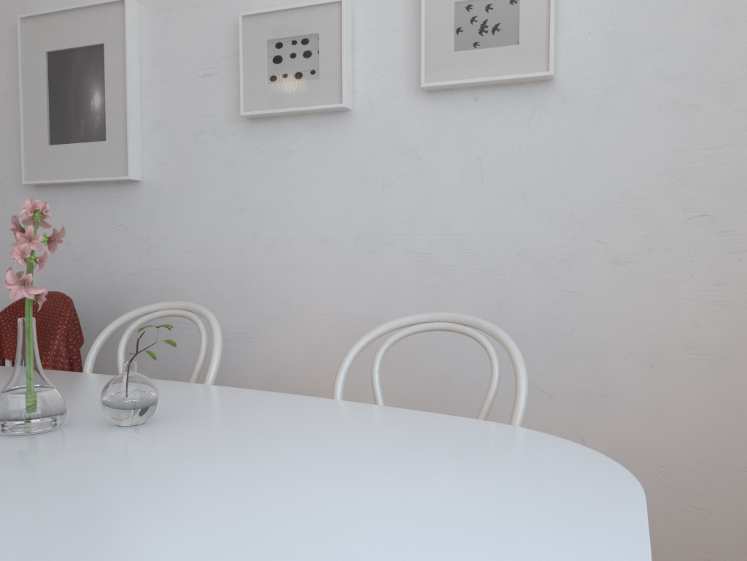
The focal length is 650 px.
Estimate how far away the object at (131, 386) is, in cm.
101.2
